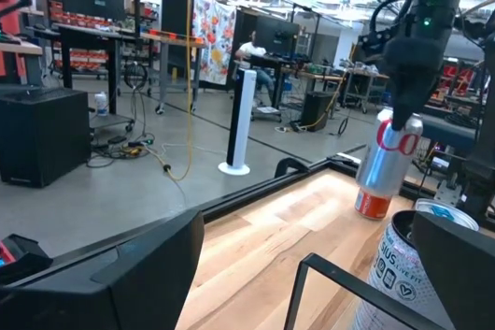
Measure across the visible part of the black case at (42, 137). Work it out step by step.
Real size ≈ 60.0 cm
Opposite edges: (36, 90), (49, 183)
Size in pixels = √((49 − 36)² + (183 − 90)²) = 94 px
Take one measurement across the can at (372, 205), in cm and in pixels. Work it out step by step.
Real size ≈ 6.5 cm
Opposite edges: (356, 202), (388, 209)
Size in pixels = √((388 − 356)² + (209 − 202)²) = 33 px
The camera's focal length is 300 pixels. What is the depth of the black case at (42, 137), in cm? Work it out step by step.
Depth = focal length × real size / size in pixels = 300 × 60.0 / 94 = 191.5 cm
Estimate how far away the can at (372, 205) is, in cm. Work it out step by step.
Depth = focal length × real size / size in pixels = 300 × 6.5 / 33 = 59.1 cm
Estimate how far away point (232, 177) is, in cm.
248.2
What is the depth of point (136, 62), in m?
3.585
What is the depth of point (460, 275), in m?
0.082
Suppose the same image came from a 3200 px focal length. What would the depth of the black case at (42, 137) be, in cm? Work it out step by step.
Depth = focal length × real size / size in pixels = 3200 × 60.0 / 94 = 2042.6 cm
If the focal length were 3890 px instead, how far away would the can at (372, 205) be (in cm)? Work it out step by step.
Depth = focal length × real size / size in pixels = 3890 × 6.5 / 33 = 766.2 cm
